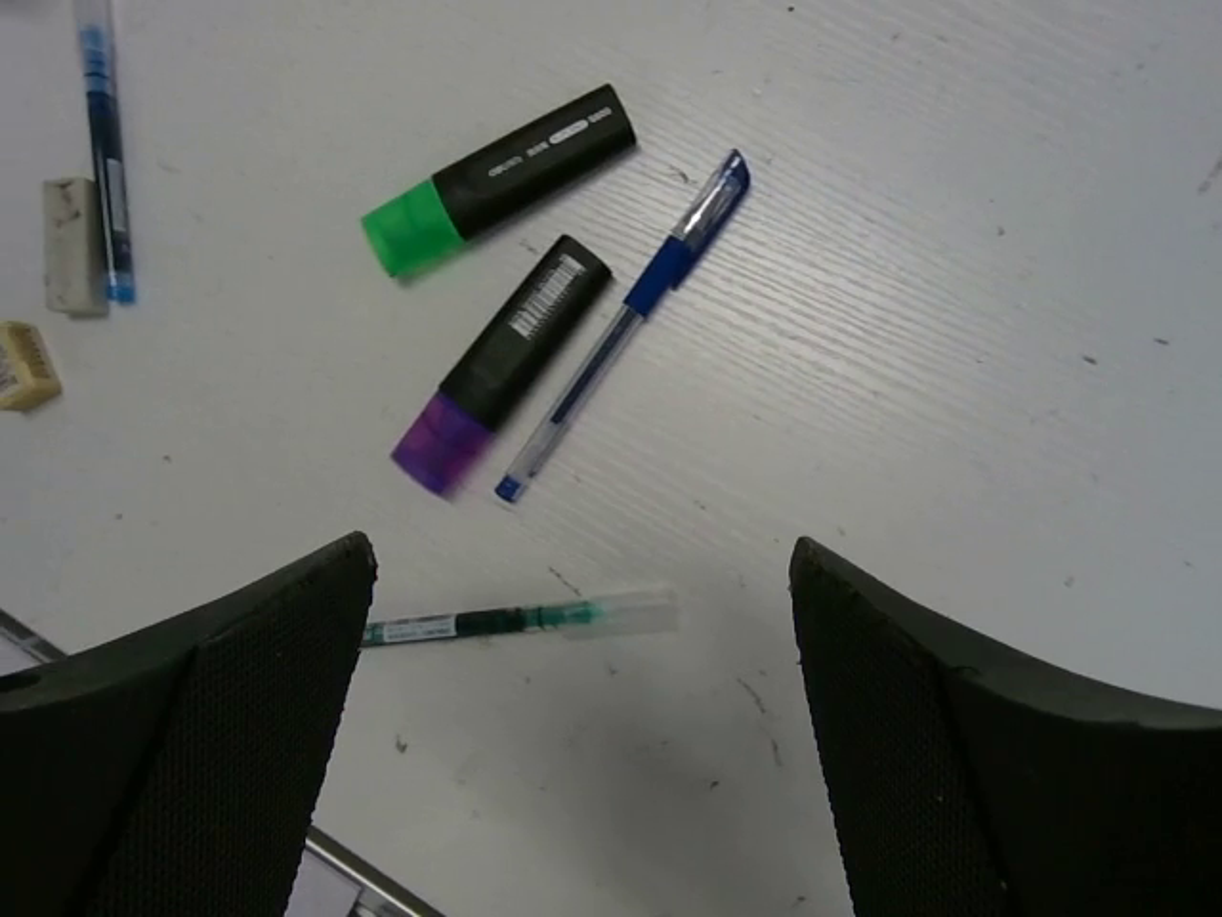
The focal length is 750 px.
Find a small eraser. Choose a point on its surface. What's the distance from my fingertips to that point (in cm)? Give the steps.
Where the fingertips would meet: pixel (579, 553), depth ≈ 14.9 cm
Small eraser: pixel (25, 363), depth ≈ 31.1 cm
Forward = object depth - fingertip depth = 31.1 - 14.9 = 16.2 cm
Right of the fingertips ≈ -24.0 cm
Down from the fingertips ≈ -6.1 cm
Straight-line distance = sqrt(forward^2 + right^2 + down^2) = sqrt(16.2^2 + (-24.0)^2 + (-6.1)^2) = 29.6 cm
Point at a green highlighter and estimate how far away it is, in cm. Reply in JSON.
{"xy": [501, 178], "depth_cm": 26.6}
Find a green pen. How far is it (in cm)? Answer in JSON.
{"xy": [516, 619], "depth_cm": 27.9}
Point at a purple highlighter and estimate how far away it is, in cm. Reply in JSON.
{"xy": [501, 360], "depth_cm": 26.8}
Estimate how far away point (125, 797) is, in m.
0.074
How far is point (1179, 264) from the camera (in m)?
0.240
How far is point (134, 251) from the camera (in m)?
0.312
